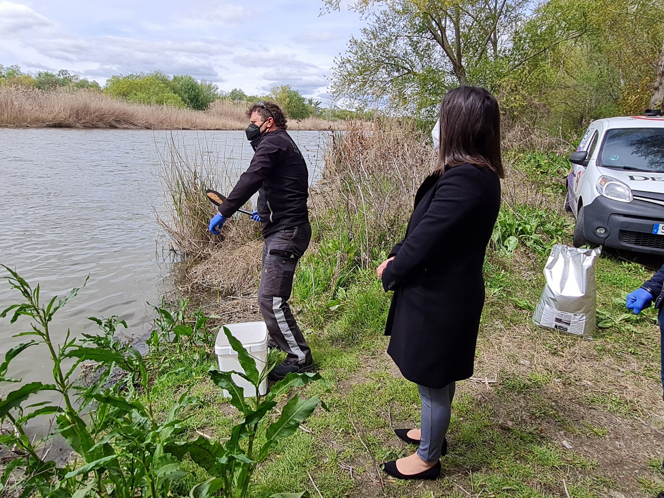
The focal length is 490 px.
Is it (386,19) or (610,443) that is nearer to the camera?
(610,443)

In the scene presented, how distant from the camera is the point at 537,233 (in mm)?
6209

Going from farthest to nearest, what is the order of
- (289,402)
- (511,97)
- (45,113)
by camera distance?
1. (45,113)
2. (511,97)
3. (289,402)

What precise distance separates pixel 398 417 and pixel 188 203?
4.99 m

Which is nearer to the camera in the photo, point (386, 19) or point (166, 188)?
point (166, 188)

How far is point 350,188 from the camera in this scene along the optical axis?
6310 millimetres

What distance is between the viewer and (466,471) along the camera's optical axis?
2.49 meters

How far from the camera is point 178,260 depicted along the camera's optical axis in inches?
286

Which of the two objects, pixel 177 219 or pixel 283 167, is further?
pixel 177 219

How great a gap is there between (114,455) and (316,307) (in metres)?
3.18

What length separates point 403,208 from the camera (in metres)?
5.41

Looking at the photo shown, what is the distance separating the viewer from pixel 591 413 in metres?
3.05

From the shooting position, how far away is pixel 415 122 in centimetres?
975

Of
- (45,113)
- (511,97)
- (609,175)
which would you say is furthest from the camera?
(45,113)

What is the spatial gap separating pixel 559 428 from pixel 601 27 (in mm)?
15064

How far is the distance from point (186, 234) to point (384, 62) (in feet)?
33.3

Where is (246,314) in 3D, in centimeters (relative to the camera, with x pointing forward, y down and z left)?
(489, 66, 87)

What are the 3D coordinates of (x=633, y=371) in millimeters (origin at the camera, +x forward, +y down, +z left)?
(3563, 866, -2128)

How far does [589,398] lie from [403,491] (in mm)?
1580

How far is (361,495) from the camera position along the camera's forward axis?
2.33m

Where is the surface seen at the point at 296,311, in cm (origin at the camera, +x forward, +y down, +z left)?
(479, 61, 36)

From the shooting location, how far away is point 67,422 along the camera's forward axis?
172 centimetres

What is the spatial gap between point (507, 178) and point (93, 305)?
5.66 meters
